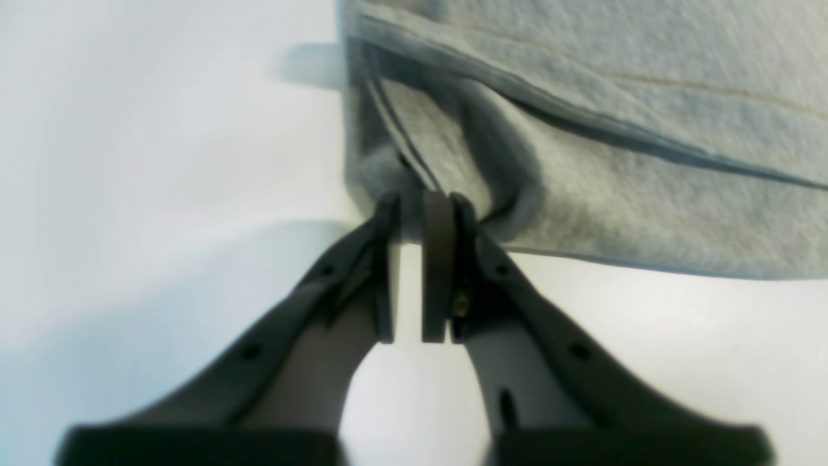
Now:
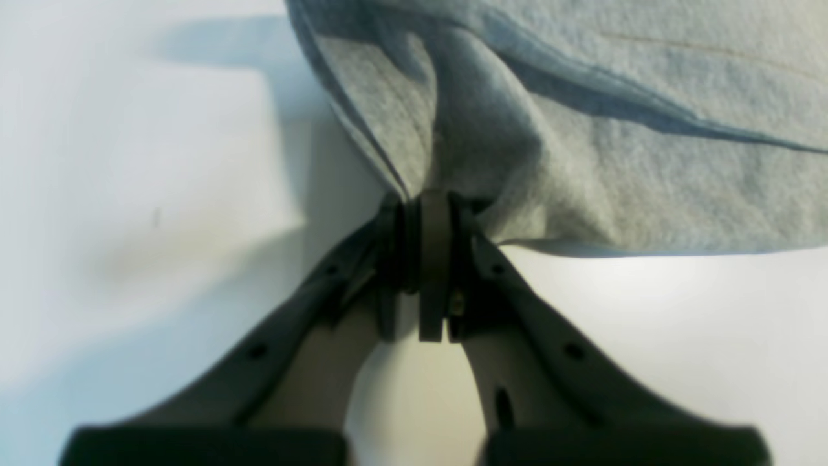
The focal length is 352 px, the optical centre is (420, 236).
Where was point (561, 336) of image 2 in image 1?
on the gripper
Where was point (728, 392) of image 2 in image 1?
out of view
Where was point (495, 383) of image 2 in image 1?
on the gripper
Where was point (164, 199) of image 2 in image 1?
hidden
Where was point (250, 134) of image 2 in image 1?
hidden
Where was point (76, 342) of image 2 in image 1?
out of view
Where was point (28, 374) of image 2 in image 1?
out of view
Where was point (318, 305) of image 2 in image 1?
on the gripper
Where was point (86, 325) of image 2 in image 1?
out of view
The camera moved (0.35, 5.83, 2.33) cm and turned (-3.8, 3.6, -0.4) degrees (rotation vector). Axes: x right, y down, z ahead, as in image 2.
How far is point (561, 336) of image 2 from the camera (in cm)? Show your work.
Same point in image 1: it moves with the camera, so can't triangulate
Depth by eye ≈ 6.6 cm
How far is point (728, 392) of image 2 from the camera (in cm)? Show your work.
Same point in image 1: out of view, so can't triangulate
Depth by eye ≈ 14.2 cm
